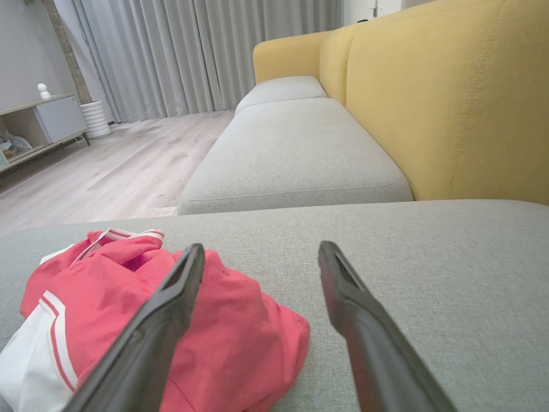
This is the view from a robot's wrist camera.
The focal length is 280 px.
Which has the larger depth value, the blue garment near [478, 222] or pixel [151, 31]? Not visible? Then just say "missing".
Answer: missing
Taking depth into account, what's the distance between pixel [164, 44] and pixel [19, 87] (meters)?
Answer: 1.62
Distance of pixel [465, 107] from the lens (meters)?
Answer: 0.53
